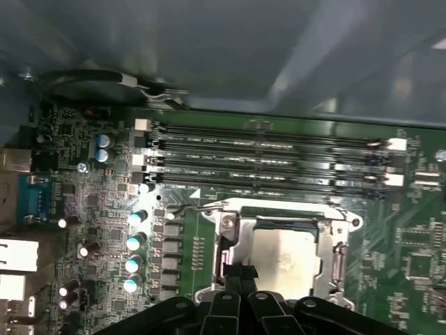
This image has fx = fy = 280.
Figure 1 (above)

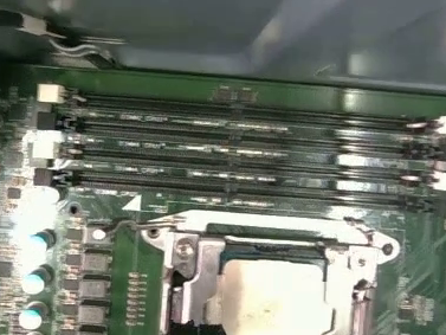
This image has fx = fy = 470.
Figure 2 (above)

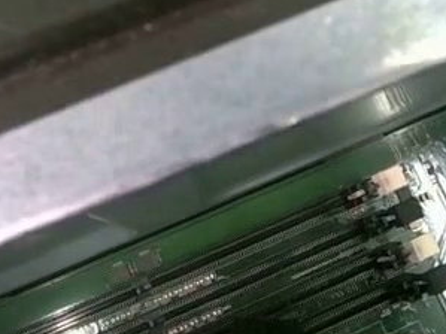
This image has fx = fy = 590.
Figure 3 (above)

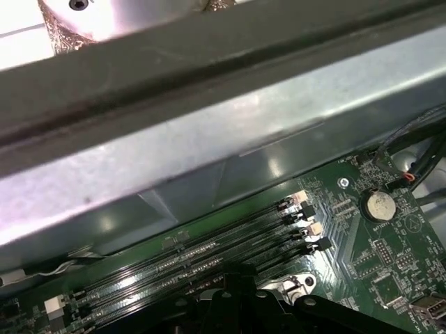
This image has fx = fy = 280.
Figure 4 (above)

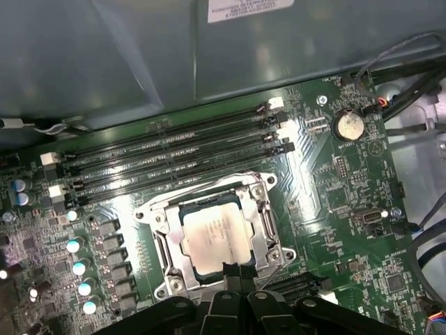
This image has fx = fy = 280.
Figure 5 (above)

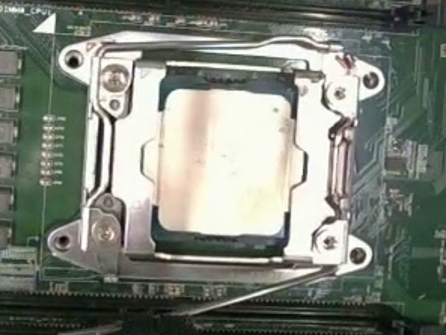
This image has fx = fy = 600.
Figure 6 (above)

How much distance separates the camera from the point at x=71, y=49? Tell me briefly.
About 6.9 inches from the camera.
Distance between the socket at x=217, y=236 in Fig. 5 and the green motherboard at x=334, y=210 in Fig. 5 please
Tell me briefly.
3.6 inches or so.
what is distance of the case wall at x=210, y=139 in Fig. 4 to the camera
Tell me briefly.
About 1.3 inches from the camera.
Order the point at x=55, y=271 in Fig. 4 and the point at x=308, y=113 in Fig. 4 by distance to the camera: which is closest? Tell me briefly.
The point at x=308, y=113 in Fig. 4 is the nearer one.
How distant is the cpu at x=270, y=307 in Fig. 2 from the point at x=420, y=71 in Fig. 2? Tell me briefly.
Looks like 4.1 inches.
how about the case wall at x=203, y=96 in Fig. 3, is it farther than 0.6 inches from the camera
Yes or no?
yes
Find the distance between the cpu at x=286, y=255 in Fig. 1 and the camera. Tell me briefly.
The cpu at x=286, y=255 in Fig. 1 sits about 6.8 inches away.
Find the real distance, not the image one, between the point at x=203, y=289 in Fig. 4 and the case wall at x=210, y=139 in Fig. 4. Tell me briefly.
That's roughly 6.1 inches.
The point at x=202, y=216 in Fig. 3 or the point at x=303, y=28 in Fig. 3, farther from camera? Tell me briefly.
the point at x=202, y=216 in Fig. 3
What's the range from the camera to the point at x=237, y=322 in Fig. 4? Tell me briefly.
Looks like 3.5 inches.
